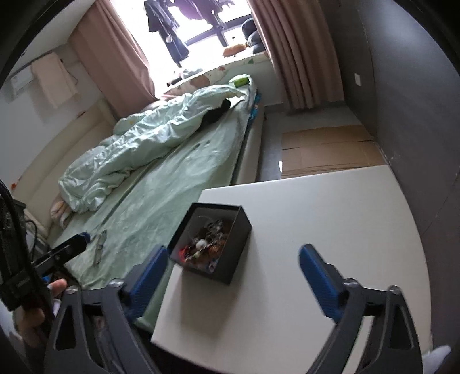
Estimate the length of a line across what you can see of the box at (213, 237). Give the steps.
Actual size ≈ 11.9 cm
Edges: (179, 224), (243, 250)
Size in pixels = √((243 − 179)² + (250 − 224)²) = 69 px
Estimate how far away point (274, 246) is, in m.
0.269
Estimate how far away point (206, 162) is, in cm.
54.8
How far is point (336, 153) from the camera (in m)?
0.943
